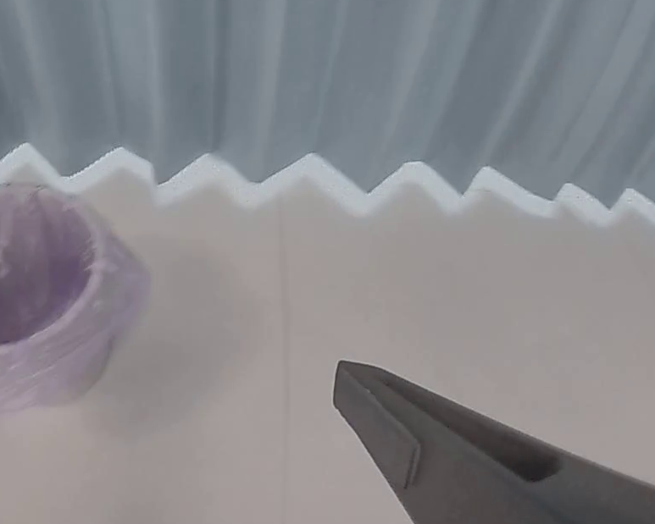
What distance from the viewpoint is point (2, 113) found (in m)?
0.619

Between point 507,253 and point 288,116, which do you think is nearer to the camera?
point 288,116

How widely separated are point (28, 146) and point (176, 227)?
0.373 meters

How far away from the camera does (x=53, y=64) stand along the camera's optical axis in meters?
0.527

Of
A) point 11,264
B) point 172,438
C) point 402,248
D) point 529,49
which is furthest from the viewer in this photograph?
point 402,248

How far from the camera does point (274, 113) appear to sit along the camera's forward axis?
66.4 centimetres

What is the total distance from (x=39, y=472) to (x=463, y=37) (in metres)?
0.819

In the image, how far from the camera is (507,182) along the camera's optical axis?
0.946 metres

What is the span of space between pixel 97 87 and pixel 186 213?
0.274m

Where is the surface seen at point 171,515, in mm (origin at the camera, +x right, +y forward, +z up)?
(-155, 476, -306)

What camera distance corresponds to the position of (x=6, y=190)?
40.5 centimetres

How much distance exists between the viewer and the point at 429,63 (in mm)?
626

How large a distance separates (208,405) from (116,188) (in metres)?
0.432

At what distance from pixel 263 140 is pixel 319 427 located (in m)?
0.437

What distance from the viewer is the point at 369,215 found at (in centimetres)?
81.9

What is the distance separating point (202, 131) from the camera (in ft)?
2.424

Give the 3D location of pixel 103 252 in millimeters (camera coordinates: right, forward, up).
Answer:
(-213, 390, 3)

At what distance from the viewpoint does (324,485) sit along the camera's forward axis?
546mm

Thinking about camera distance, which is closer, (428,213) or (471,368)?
(471,368)

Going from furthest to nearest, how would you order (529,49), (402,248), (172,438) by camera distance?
(402,248) > (529,49) > (172,438)

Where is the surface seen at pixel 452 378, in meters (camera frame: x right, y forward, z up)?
(0.184, 0.669, -0.167)

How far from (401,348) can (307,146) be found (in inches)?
15.11
